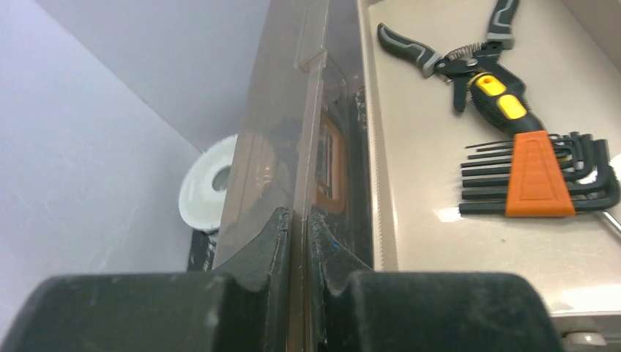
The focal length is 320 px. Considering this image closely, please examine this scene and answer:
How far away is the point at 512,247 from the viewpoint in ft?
0.600

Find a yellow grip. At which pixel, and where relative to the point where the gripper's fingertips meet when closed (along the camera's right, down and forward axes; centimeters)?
(512, 107), offset (14.5, -6.7, 6.6)

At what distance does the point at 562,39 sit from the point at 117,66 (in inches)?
24.95

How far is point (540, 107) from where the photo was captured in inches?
8.82

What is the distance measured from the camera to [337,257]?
8.8 cm

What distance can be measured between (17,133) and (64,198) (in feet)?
0.324

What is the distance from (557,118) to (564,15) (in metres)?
0.108

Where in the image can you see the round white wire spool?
[209,191]

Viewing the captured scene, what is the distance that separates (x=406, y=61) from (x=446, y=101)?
71mm

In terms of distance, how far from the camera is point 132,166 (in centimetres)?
55.2

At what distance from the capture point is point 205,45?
1.782 feet

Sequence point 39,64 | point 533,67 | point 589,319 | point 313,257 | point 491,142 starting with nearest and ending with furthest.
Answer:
1. point 313,257
2. point 589,319
3. point 491,142
4. point 533,67
5. point 39,64

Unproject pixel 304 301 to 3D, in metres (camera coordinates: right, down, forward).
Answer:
(0.000, 0.040, 0.104)

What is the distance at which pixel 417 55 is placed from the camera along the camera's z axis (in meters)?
0.297

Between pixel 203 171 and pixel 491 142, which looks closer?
pixel 491 142

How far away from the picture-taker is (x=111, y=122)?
0.539 meters

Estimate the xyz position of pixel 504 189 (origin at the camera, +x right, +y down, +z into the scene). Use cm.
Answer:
(12.5, 0.6, 19.6)

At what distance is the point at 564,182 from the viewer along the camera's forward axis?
0.581ft

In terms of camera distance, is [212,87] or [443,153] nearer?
[443,153]
